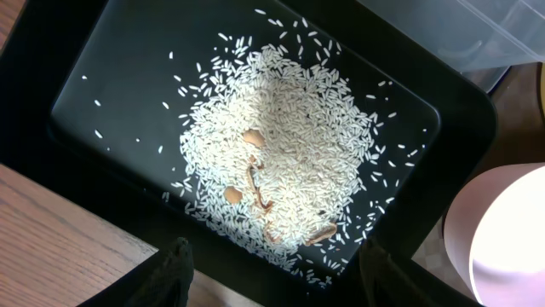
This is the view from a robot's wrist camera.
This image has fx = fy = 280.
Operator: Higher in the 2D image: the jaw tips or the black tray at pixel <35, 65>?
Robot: The black tray at pixel <35, 65> is higher in the 2D image.
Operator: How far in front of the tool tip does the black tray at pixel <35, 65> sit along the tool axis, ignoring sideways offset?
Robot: That'd be 4.1 in.
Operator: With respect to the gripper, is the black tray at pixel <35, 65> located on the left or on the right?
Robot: For the black tray at pixel <35, 65>, it's left.
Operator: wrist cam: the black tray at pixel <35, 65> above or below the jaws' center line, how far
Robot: Moving 1.9 in up aligns it.
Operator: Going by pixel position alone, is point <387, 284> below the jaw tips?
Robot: Yes.
